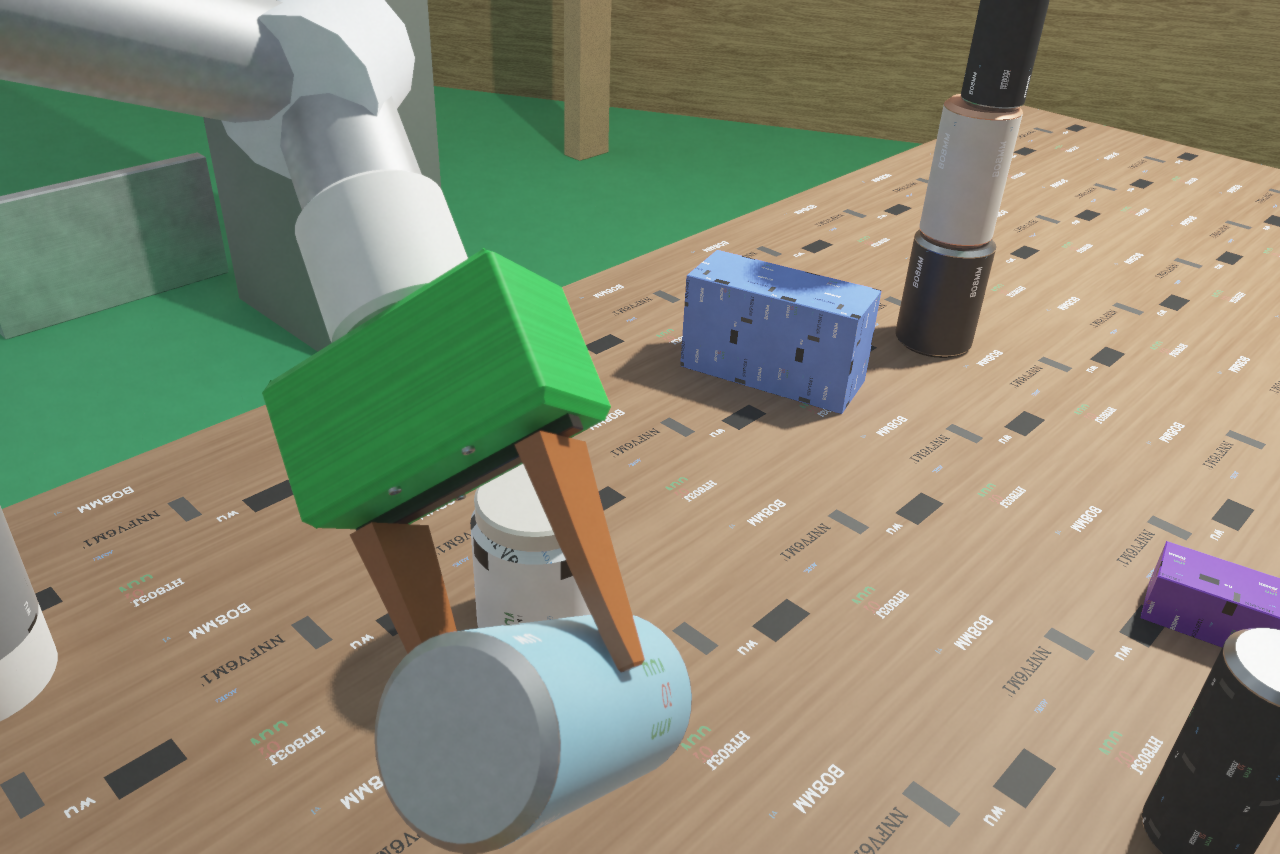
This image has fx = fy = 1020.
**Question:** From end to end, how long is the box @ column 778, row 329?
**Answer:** 16.6 centimetres

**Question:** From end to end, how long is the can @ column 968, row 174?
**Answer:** 11.9 centimetres

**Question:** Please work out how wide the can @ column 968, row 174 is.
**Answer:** 6.5 centimetres

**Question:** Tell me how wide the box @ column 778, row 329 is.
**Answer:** 11.0 centimetres

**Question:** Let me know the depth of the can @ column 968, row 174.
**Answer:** 88.4 centimetres

